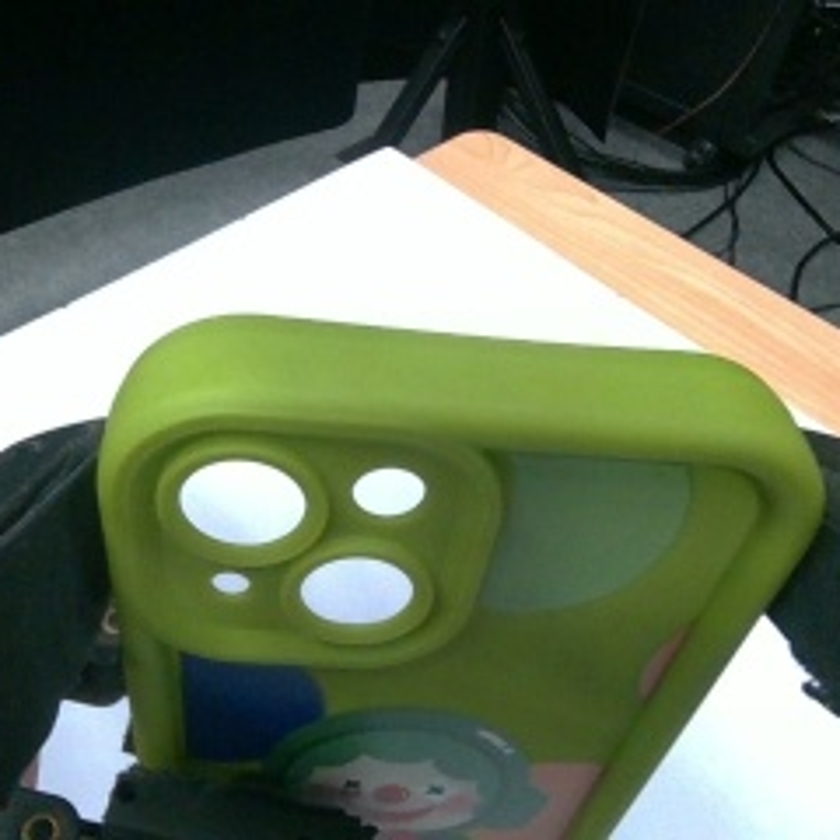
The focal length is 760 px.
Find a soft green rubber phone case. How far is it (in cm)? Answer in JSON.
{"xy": [460, 533], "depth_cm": 8.3}
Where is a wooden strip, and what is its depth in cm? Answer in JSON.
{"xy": [834, 376], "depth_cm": 42.5}
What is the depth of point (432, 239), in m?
0.467
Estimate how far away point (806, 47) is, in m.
1.480
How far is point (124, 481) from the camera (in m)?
0.069
